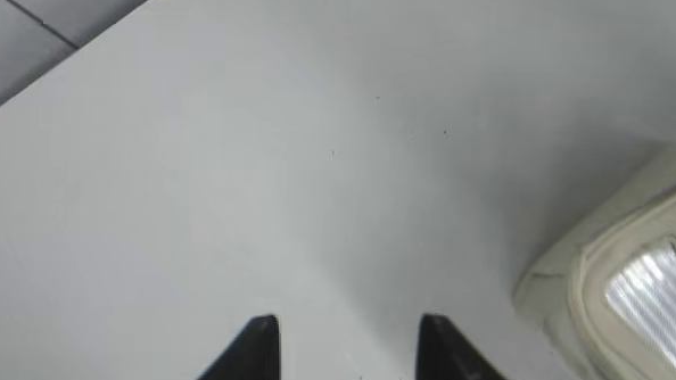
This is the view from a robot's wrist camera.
Q1. How far off is the bag at pixel 632,292 from the hand's fingertips? (in cm)
A1. 19.4

